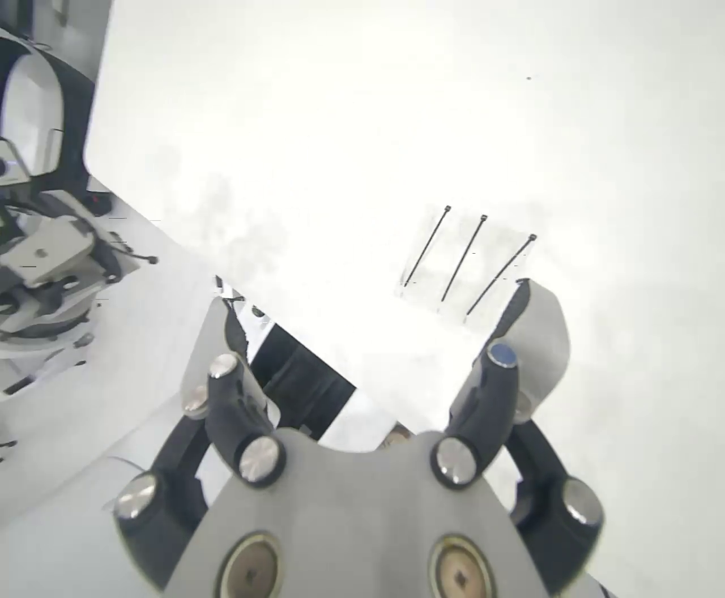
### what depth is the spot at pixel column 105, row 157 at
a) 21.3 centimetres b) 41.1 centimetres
b) 41.1 centimetres

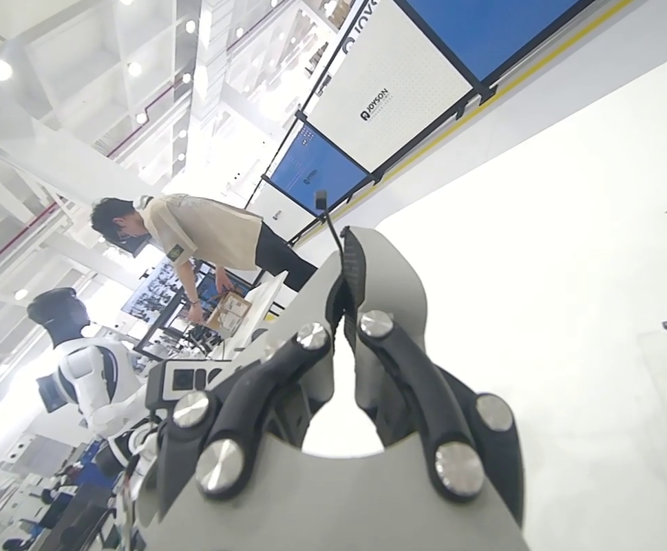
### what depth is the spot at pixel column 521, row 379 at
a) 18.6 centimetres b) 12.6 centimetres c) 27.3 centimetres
c) 27.3 centimetres

